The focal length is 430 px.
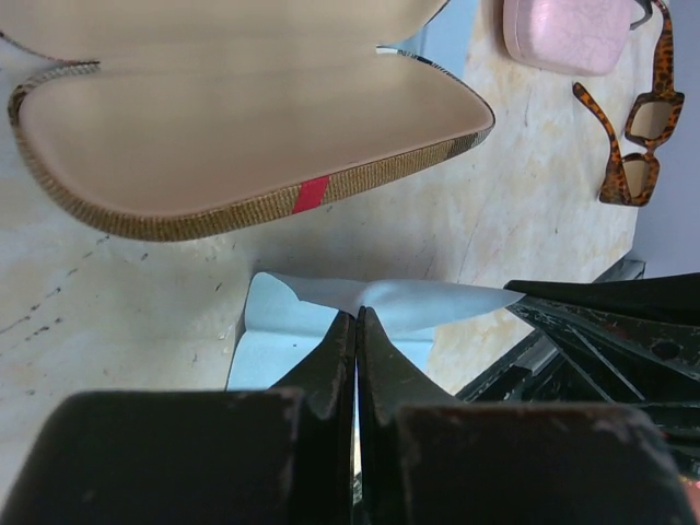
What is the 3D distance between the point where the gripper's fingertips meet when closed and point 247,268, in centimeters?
4.7

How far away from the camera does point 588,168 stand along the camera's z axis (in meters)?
0.408

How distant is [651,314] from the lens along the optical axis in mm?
177

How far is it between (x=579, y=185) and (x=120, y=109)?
0.395 metres

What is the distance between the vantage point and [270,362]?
0.178 metres

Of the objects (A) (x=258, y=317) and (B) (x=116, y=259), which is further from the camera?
(A) (x=258, y=317)

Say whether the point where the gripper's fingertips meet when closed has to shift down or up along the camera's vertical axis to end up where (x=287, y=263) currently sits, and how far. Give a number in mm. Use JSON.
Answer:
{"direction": "up", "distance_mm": 19}

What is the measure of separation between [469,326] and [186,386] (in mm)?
199

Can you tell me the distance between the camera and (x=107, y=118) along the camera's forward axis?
0.338 ft

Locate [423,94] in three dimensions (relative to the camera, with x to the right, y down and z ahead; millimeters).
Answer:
(27, -67, 170)

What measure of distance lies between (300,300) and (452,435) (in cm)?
13.8

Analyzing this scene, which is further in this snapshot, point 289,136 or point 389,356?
point 289,136

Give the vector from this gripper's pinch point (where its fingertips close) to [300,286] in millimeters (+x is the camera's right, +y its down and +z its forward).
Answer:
(-23, -10, 23)

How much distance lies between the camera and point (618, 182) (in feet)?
1.286

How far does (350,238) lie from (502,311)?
0.181 meters

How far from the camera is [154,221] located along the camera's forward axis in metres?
0.084

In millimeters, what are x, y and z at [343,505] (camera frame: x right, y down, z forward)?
(-2, 41, 72)

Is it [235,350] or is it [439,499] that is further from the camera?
[235,350]

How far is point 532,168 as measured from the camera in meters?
0.320

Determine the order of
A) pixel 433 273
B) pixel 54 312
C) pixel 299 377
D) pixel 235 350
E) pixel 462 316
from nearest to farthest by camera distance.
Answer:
pixel 299 377 → pixel 54 312 → pixel 235 350 → pixel 462 316 → pixel 433 273

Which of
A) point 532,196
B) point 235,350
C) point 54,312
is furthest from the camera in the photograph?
point 532,196

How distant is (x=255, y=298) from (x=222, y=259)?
0.021 meters

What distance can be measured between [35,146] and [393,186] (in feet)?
0.501

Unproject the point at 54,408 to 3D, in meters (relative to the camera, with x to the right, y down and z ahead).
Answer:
(-0.089, 0.043, 0.125)

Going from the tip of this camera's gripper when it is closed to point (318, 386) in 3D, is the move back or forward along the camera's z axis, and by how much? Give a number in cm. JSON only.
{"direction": "back", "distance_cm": 6.8}

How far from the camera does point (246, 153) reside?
0.358 feet

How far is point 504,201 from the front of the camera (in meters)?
0.299
